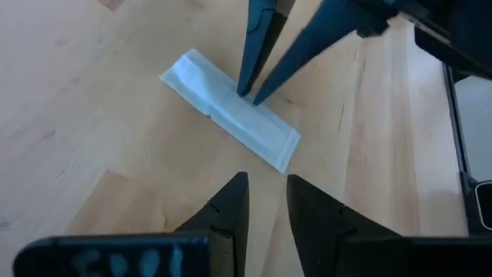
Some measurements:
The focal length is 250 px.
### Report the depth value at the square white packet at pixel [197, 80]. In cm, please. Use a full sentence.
In this image, the depth of the square white packet at pixel [197, 80] is roughly 14.6 cm.

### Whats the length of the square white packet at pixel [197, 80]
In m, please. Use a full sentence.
The longest measurement of the square white packet at pixel [197, 80] is around 0.090 m.

